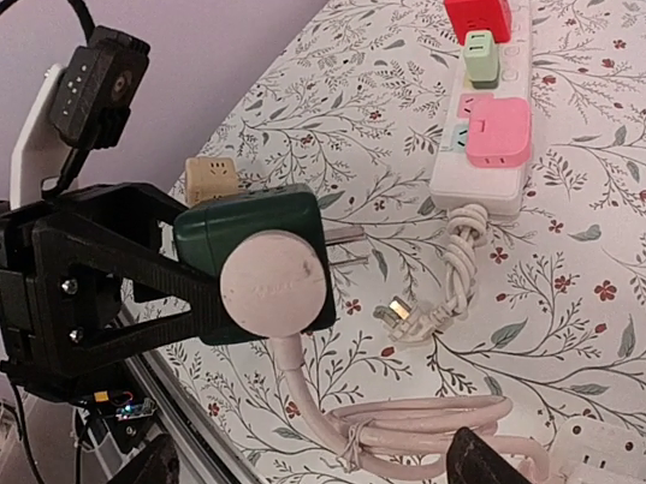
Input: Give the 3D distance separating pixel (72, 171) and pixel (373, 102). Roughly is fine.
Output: Roughly 38 centimeters
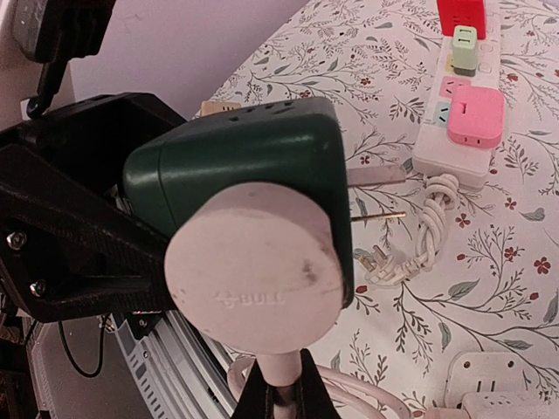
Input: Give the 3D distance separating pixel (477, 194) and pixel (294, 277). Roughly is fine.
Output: Roughly 28 centimeters
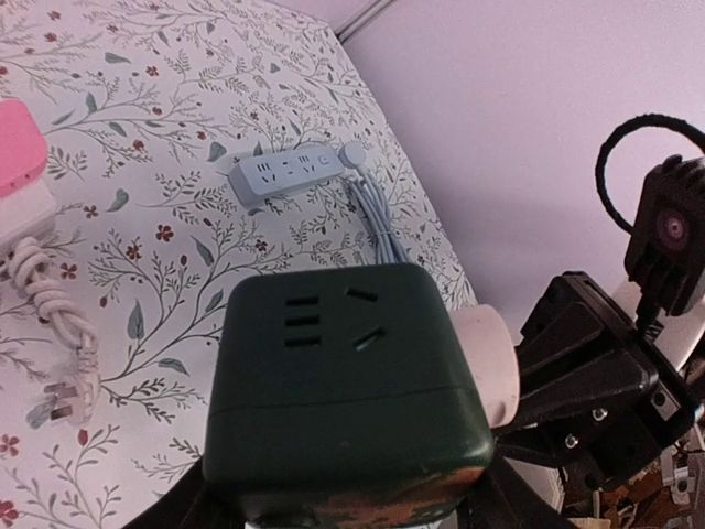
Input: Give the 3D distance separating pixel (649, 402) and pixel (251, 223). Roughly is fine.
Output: Roughly 36 centimeters
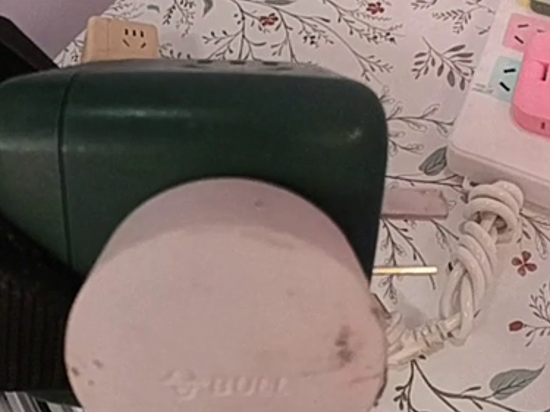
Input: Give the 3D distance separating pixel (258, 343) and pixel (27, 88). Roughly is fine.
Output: Roughly 5 centimeters
